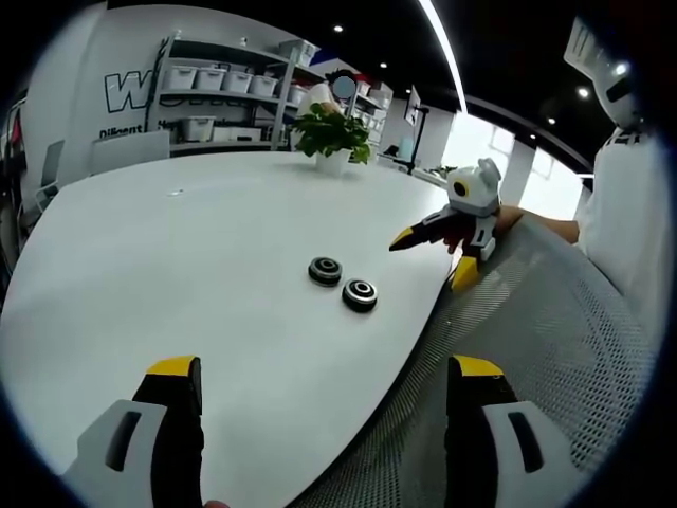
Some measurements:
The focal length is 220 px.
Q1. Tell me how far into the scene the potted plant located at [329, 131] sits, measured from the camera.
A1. around 0.8 meters

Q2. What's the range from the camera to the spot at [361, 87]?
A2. around 3.1 meters

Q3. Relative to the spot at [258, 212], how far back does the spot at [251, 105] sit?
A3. around 1.9 meters

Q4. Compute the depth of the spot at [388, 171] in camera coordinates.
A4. around 1.6 meters

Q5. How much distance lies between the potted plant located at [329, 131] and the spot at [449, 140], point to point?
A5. around 5.3 meters

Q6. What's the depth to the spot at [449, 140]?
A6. around 4.5 meters

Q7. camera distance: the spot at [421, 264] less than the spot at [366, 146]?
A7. yes

